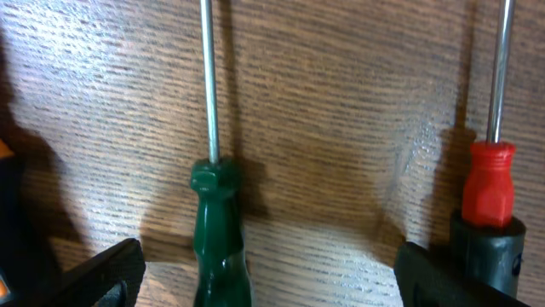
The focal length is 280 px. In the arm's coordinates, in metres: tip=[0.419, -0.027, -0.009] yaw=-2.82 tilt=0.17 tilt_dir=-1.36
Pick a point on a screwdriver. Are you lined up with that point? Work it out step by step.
Screwdriver: at (224, 290)
Going straight down, the gripper lands at: (269, 248)
Gap right in the picture ≈ -0.014 m
Gap up in the picture ≈ -0.004 m
Picture right, in the arm's axes = (cos(yaw), sin(yaw)) = (cos(-2.82), sin(-2.82)) = (-0.949, -0.316)
Picture up, in the arm's axes = (-sin(yaw), cos(yaw)) = (0.316, -0.949)
Move = gap right × picture right + gap up × picture up = -0.014 × (-0.949, -0.316) + (-0.004) × (0.316, -0.949) = (0.012, 0.008) m
Goal = tip + move = (0.419, -0.027) + (0.012, 0.008) = (0.431, -0.019) m
Length of the move = √(0.012² + 0.008²) = 0.014 m
Lined up (within 0.02 m)? 0.014 < 0.02, so yes
